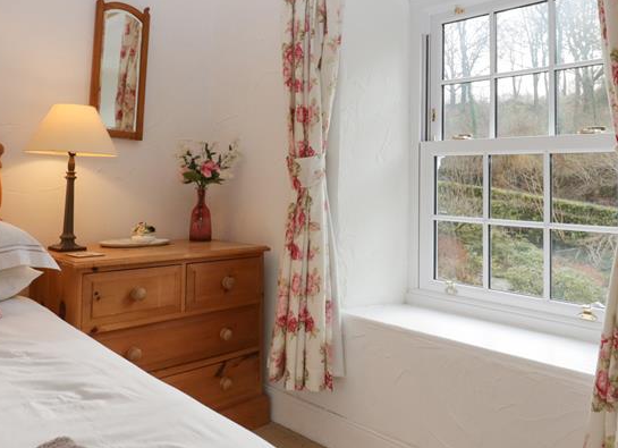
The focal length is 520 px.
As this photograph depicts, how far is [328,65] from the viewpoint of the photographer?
2.21 m

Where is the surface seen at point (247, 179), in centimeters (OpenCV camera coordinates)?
(-32, -23, 271)

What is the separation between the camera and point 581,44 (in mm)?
2107

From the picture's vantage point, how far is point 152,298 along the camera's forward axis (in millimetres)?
2095

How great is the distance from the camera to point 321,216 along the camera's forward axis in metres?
2.24

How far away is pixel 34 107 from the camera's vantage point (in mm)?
2218

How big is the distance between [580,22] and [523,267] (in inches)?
38.3

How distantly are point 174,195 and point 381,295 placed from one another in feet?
3.93

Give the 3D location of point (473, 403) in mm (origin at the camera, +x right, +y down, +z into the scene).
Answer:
(564, 621, 1898)

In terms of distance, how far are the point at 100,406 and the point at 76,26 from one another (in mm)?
1993

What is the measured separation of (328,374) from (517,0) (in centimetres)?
175

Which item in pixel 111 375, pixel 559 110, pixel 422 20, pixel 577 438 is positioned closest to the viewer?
pixel 111 375

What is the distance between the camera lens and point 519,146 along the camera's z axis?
7.35 ft

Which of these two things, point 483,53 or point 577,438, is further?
point 483,53

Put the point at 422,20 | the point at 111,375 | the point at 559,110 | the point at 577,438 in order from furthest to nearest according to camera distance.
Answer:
the point at 422,20, the point at 559,110, the point at 577,438, the point at 111,375

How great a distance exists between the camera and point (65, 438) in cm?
65

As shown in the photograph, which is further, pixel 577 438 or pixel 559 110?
pixel 559 110

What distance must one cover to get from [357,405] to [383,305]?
469mm

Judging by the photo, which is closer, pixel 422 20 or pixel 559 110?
pixel 559 110

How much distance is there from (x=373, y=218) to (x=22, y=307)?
59.7 inches

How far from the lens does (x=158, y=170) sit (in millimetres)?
2692

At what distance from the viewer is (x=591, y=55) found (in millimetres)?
2082

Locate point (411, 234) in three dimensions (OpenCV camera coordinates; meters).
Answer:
(0.49, 0.05, 2.60)
